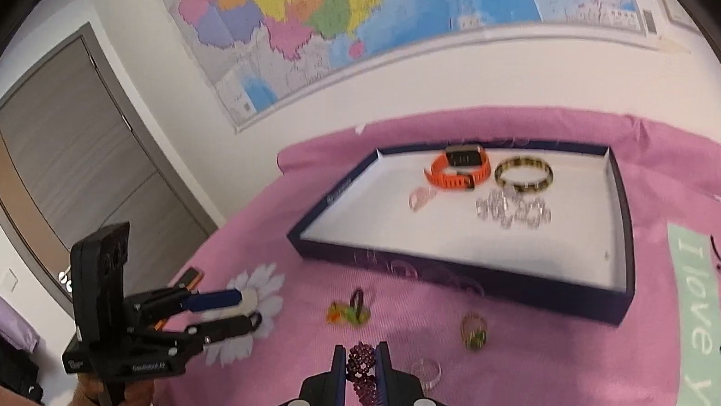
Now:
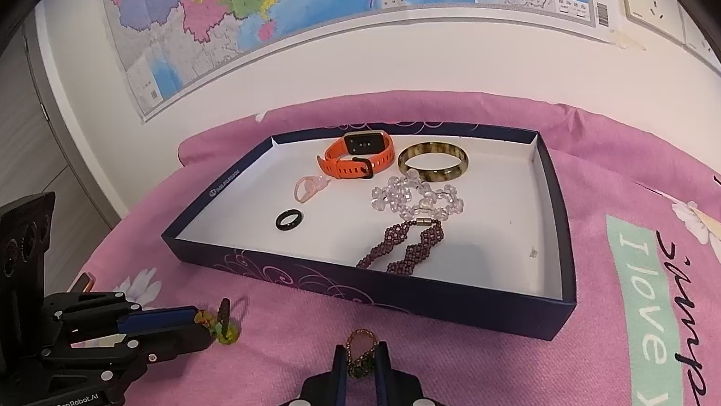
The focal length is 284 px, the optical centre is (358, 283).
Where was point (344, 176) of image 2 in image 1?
[450, 188]
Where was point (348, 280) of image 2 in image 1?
[466, 274]
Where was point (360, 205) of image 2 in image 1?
[465, 213]
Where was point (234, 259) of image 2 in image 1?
[364, 257]
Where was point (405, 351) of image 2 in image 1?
[507, 332]
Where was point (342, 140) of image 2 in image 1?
[444, 154]
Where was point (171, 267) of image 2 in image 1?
[294, 263]
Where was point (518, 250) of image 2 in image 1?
[594, 253]
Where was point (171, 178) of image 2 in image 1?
[273, 185]
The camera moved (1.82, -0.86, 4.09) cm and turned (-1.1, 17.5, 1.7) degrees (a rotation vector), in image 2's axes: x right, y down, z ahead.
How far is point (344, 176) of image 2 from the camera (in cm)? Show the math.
Match in image 1: (450, 188)
Lens distortion: too large to triangulate
Estimated depth: about 23.9 cm
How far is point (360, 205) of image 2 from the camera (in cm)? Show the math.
Match in image 1: (465, 213)
Lens distortion: too large to triangulate
Estimated depth: about 21.1 cm
